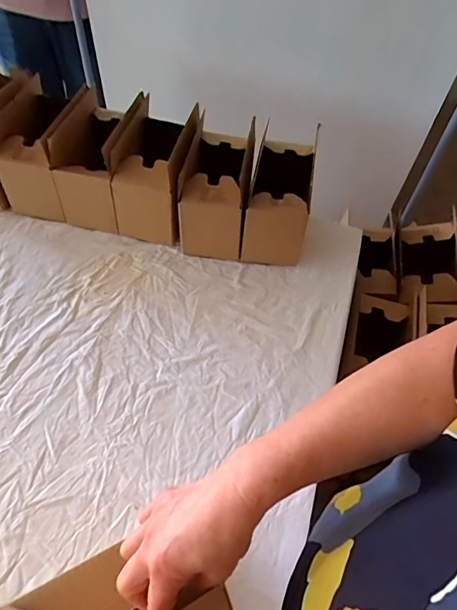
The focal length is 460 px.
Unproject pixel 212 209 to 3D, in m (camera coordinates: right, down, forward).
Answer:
(-0.028, -0.161, 0.769)

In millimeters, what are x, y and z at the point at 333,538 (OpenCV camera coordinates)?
(83, 184, 360)

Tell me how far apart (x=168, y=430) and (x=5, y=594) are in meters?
0.27

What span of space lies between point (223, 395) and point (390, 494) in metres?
0.35

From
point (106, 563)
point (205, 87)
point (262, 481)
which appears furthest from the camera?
point (205, 87)

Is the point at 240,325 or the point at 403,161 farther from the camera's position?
the point at 403,161

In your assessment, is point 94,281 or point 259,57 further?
point 259,57

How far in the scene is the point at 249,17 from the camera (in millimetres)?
871

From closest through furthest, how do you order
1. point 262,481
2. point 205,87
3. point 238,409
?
point 262,481
point 238,409
point 205,87

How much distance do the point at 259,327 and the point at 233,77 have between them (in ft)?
2.24

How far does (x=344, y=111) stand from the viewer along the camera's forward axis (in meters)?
0.95

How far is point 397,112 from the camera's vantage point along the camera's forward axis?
3.047 ft

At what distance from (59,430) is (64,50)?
1.27m

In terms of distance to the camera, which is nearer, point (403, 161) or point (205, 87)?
point (403, 161)

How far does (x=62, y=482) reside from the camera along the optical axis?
0.61 m

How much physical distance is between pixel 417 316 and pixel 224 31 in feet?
2.36

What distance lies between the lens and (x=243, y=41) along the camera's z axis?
3.113 ft

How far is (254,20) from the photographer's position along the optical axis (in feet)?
2.83

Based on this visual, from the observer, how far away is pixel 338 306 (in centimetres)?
81.2

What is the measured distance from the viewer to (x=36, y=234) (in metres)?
0.88

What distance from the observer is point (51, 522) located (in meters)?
0.58

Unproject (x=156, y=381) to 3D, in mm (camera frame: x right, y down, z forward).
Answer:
(-112, 118, 710)

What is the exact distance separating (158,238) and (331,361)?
0.40 metres
